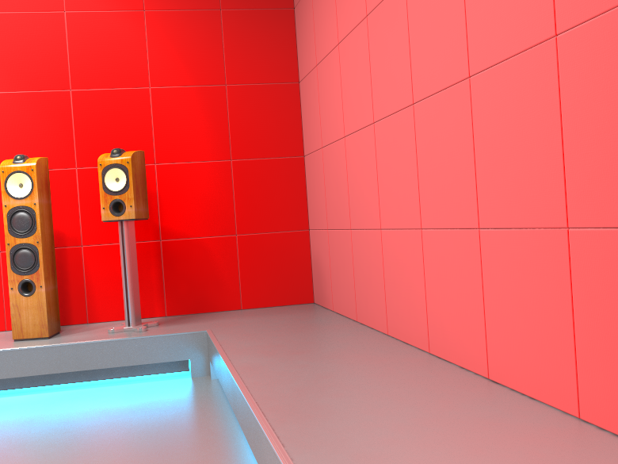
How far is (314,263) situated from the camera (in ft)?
15.5

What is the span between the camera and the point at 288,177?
475cm

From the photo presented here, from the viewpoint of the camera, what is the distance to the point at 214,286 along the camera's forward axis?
4.64 m

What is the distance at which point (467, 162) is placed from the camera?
240 cm

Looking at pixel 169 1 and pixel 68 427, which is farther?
pixel 169 1

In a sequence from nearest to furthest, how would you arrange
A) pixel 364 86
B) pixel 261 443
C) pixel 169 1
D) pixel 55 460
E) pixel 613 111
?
pixel 613 111, pixel 261 443, pixel 55 460, pixel 364 86, pixel 169 1

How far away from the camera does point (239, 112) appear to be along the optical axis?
4676 millimetres

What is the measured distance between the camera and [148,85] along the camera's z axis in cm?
454

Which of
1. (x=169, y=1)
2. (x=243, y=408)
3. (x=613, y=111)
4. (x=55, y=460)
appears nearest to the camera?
(x=613, y=111)

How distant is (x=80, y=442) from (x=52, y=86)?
252 cm

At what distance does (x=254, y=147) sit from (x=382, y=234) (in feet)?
5.46

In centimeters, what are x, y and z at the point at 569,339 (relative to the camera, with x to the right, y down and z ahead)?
(69, 28, 189)

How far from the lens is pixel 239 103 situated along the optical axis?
4673 mm

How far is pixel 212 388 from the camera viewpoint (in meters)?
3.55

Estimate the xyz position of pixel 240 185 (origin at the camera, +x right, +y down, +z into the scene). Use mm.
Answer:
(-458, -307, 4675)

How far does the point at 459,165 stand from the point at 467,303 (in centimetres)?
48

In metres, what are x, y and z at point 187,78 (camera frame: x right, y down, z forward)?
(-0.80, -1.01, 4.60)

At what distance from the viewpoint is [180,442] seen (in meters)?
2.68

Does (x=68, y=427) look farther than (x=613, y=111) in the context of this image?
Yes

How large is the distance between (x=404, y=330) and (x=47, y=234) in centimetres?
216

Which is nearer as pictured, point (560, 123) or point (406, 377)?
point (560, 123)

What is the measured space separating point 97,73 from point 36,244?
1253mm

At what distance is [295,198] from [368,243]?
132 cm
